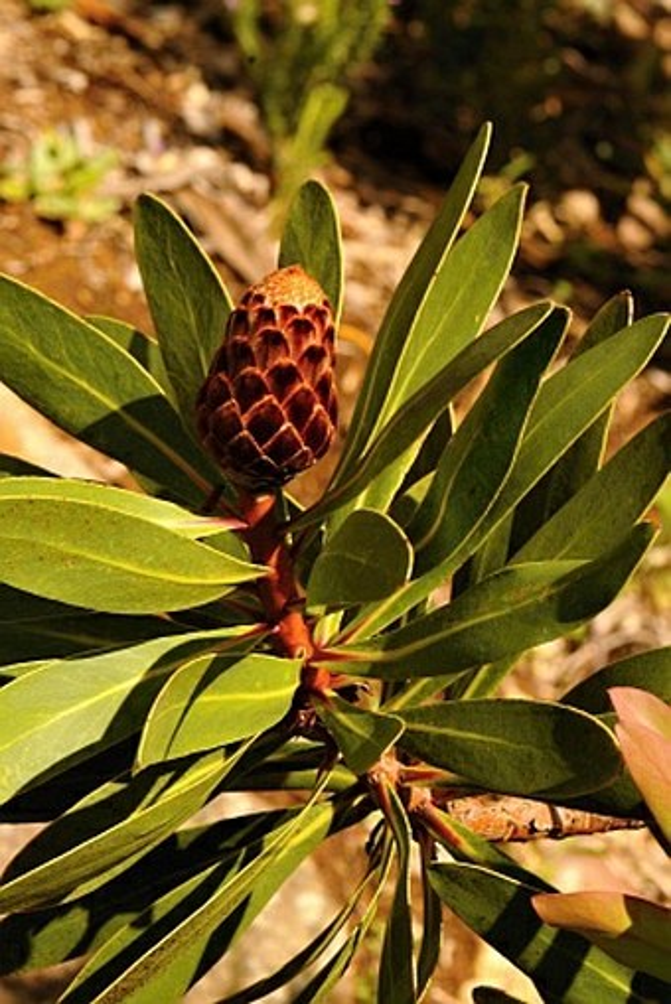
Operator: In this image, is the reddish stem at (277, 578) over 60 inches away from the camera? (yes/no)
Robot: No
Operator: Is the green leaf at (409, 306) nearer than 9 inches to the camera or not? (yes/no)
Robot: No
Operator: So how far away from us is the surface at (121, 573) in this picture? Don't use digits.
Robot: Twenty-two inches
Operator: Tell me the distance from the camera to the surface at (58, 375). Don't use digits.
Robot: Twenty-three inches
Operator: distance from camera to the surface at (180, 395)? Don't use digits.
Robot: Twenty-five inches
